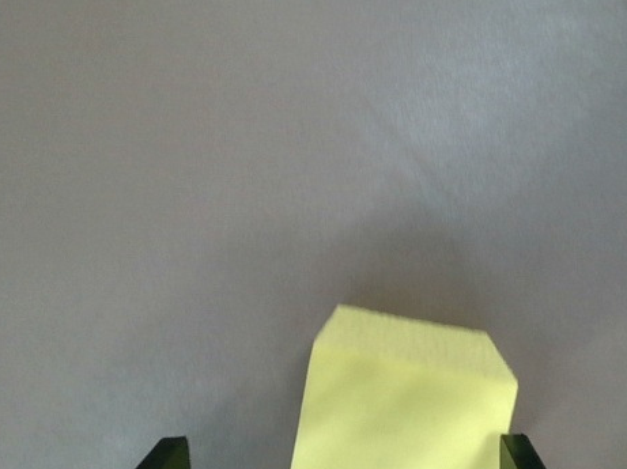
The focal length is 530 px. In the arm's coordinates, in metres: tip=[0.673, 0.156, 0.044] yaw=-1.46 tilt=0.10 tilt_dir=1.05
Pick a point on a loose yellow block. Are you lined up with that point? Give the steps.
Loose yellow block: at (396, 456)
Spot straight below the gripper: (345, 443)
Error right in the image ≈ 0.016 m
Error up in the image ≈ 0.000 m
Image right, in the arm's axes = (cos(yaw), sin(yaw)) = (cos(-1.46), sin(-1.46)) = (0.111, -0.994)
Image up, in the arm's axes = (-sin(yaw), cos(yaw)) = (0.994, 0.111)
Move = error right · image right + error up · image up = 0.016 · (0.111, -0.994) + 0.000 · (0.994, 0.111) = (0.002, -0.016) m
Goal = tip + move = (0.673, 0.156) + (0.002, -0.016) = (0.675, 0.140) m
Distance to move = √(0.002² + (-0.016)²) = 0.016 m
Lined up (within 0.02 m)? 0.016 < 0.02, so yes
